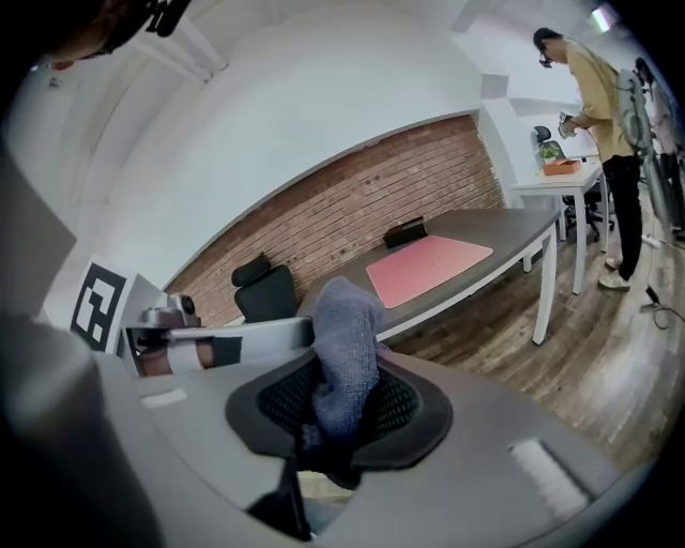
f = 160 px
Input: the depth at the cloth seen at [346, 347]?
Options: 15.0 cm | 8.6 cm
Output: 8.6 cm
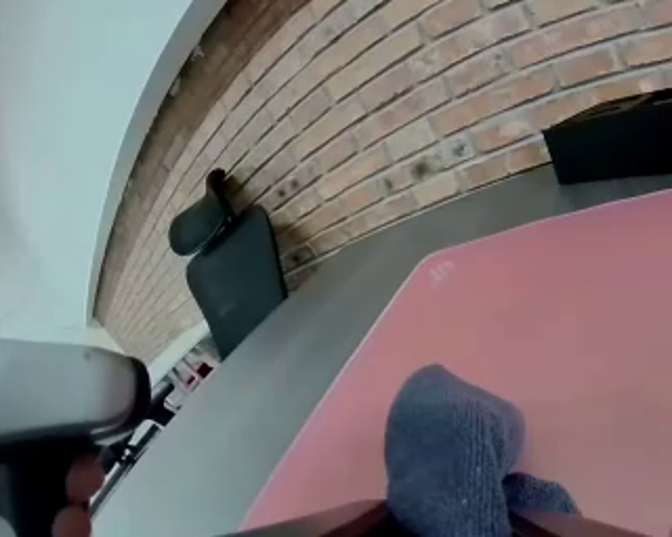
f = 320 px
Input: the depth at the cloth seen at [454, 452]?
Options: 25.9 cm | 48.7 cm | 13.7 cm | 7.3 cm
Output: 7.3 cm
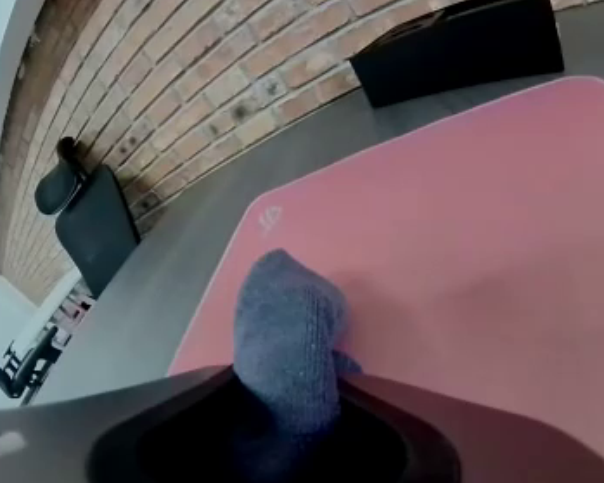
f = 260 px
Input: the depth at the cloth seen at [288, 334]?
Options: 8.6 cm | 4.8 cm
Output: 8.6 cm
